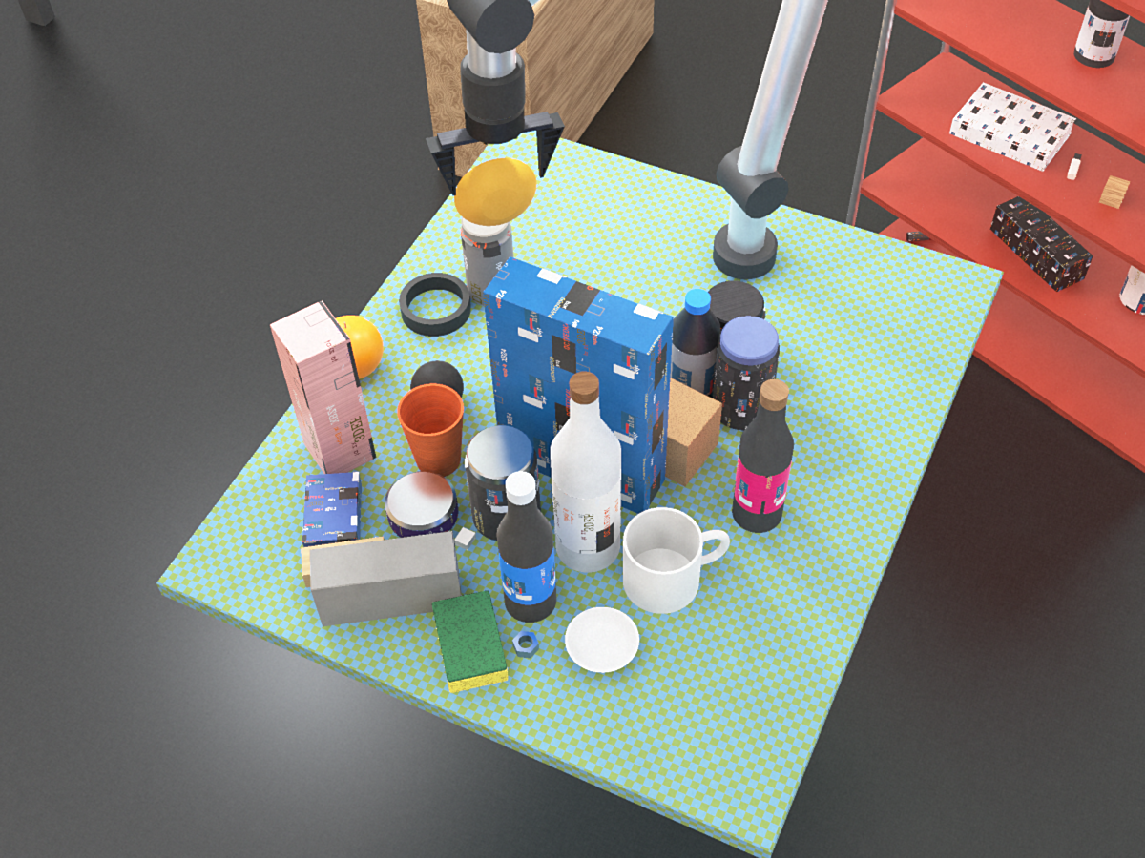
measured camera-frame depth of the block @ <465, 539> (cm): 166
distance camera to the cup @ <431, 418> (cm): 173
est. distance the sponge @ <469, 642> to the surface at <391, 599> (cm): 10
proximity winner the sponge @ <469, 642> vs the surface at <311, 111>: sponge @ <469, 642>
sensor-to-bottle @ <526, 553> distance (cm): 149
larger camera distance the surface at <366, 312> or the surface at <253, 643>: surface at <253, 643>
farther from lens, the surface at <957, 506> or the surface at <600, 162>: surface at <957, 506>
